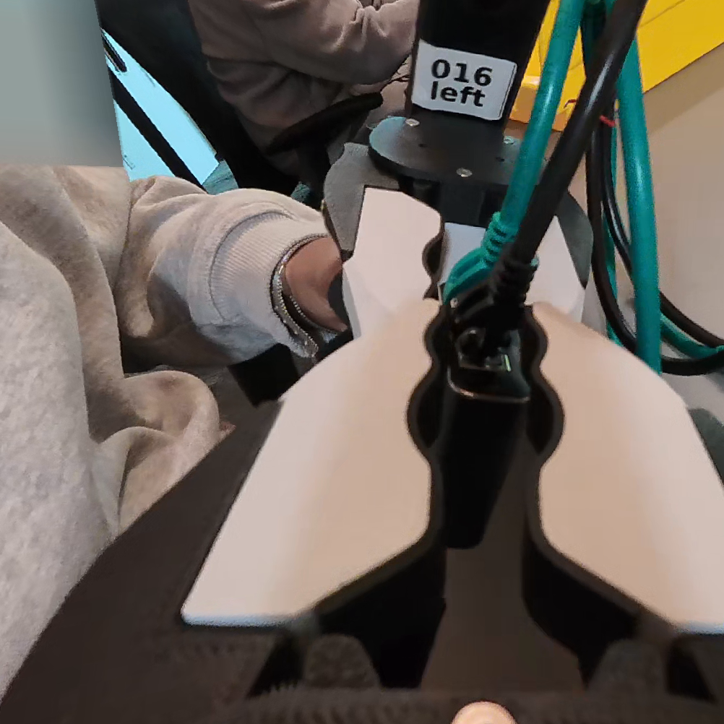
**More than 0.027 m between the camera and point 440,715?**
Yes

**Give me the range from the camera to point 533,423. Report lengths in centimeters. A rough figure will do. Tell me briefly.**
The z-distance from the camera to point 533,423 is 10 cm.

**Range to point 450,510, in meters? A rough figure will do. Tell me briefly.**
In this image, the depth of point 450,510 is roughly 0.15 m.

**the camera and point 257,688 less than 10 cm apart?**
Yes

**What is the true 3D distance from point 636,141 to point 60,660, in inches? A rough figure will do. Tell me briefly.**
The direct distance between point 636,141 and point 60,660 works out to 5 in.

